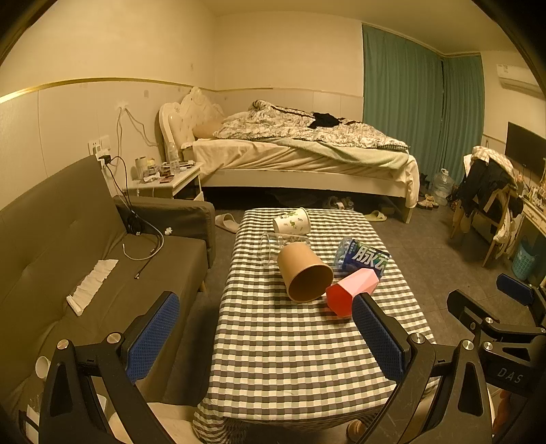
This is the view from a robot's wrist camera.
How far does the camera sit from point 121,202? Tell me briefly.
Point 121,202 sits about 87.7 cm away.

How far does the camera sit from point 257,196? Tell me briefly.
Depth: 190.4 cm.

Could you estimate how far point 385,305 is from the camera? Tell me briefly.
34.9 cm from the camera.

